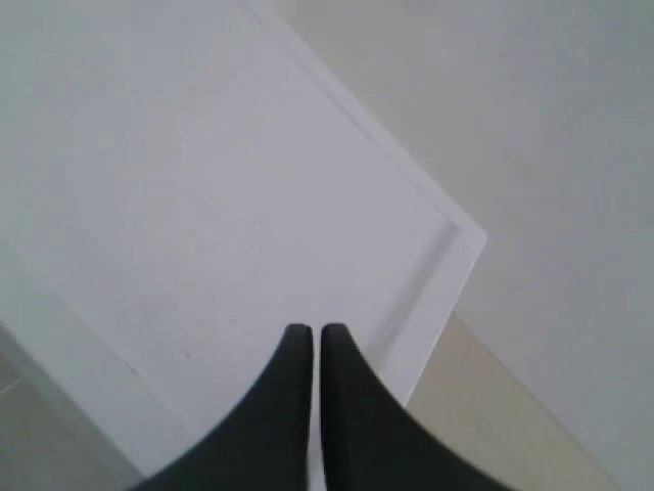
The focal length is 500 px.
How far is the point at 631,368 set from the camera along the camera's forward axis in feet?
1.84

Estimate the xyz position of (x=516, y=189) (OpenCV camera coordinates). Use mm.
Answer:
(195, -34, 518)

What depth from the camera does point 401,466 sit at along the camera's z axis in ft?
0.21

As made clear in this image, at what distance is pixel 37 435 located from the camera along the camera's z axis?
0.34 m

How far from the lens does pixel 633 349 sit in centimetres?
54.7

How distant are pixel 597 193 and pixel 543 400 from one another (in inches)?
11.69

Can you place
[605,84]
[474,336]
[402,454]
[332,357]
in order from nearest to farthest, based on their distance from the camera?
1. [402,454]
2. [332,357]
3. [605,84]
4. [474,336]

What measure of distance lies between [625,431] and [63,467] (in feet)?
1.96

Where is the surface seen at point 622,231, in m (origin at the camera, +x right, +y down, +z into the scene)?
(0.286, 0.009, 0.490)

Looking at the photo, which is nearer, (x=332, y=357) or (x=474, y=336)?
(x=332, y=357)

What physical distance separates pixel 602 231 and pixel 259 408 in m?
0.51

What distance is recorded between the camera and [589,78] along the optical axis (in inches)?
17.15

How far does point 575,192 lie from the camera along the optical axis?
49.1 centimetres

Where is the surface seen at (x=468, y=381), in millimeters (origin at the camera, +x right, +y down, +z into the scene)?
(168, 186, 597)

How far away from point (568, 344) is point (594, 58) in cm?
32.2

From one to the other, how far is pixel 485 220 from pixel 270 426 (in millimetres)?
514

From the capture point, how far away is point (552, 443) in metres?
0.61

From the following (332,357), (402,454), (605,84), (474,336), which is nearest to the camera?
(402,454)

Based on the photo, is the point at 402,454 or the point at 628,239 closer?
the point at 402,454

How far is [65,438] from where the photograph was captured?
34.4 centimetres

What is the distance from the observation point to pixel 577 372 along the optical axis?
0.60m

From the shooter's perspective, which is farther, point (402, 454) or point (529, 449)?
point (529, 449)

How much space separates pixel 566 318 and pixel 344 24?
40.0cm
